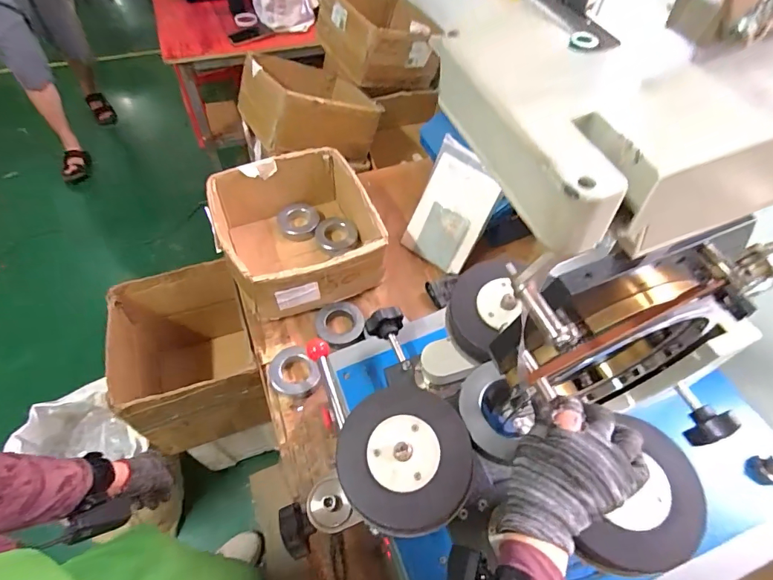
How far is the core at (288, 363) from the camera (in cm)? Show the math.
Edge pixels: (276, 354), (310, 393)
Physical size ≈ 10.7 cm
Apparent size = √((310 - 276)² + (393 - 354)²) = 52 px
Focal length ≈ 430 px
Distance = focal length · physical size / apparent size = 430 · 10.7 / 52 = 88.5 cm
